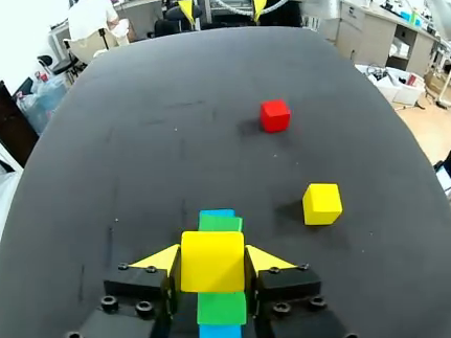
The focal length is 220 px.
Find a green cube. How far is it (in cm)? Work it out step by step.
Location: (209, 223)
Opposite edges: (199, 222), (242, 222)
Apparent size = 242 - 199 = 43 px
Actual size ≈ 3.0 cm
Depth = focal length * actual size / apparent size = 220 * 3.0 / 43 = 15.3 cm
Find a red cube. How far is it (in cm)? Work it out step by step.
Location: (275, 113)
Opposite edges: (275, 100), (275, 131)
Apparent size = 131 - 100 = 31 px
Actual size ≈ 4.0 cm
Depth = focal length * actual size / apparent size = 220 * 4.0 / 31 = 28.4 cm
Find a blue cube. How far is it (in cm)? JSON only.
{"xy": [215, 337], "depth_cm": 12.4}
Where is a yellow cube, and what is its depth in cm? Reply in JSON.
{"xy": [212, 254], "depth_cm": 9.8}
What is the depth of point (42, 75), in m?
1.38
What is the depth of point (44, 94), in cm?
136.9
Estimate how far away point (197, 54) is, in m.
0.45
